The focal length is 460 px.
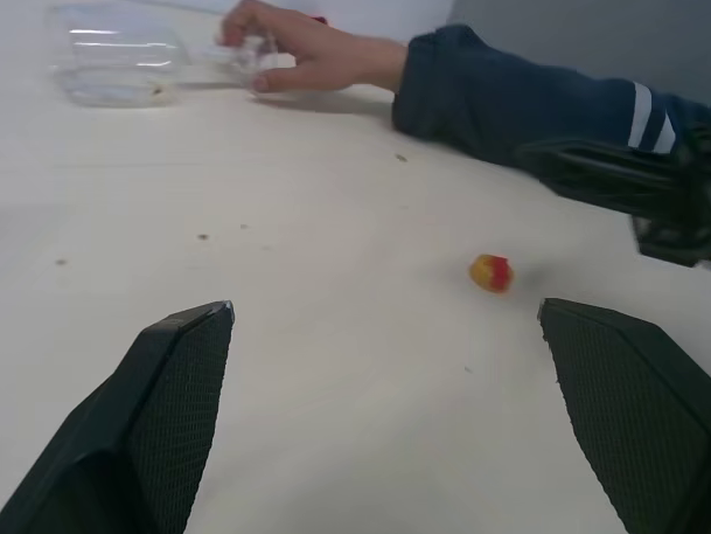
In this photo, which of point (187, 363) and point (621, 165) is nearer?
point (187, 363)

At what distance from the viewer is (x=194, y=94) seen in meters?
0.433

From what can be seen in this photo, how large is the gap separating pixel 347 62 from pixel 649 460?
0.449 metres

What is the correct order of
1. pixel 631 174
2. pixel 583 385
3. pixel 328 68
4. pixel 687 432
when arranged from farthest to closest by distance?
pixel 328 68
pixel 631 174
pixel 583 385
pixel 687 432

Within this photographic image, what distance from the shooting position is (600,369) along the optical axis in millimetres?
81

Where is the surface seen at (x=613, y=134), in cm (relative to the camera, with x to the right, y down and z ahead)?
(24.8, -12.7, 44.2)

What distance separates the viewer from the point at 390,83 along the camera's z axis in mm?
471

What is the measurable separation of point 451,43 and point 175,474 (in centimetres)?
46.9

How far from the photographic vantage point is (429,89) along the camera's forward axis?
46.3cm

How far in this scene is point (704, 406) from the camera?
0.202ft

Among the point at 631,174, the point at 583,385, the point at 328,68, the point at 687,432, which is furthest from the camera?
the point at 328,68

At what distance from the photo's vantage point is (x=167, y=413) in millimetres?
68

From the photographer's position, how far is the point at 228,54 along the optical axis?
17.97 inches

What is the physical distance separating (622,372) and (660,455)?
0.013 metres

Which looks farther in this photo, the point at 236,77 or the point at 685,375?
the point at 236,77

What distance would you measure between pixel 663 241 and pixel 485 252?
14.2 cm

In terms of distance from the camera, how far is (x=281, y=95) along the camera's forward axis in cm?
50.3

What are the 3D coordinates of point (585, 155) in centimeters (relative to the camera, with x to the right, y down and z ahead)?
(12.3, -5.9, 24.5)

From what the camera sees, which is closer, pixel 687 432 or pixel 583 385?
pixel 687 432

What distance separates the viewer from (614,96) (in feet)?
1.453

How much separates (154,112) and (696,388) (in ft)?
1.349

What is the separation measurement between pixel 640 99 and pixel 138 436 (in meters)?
0.520

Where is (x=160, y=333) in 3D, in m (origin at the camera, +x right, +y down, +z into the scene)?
(-0.032, 0.011, 0.076)
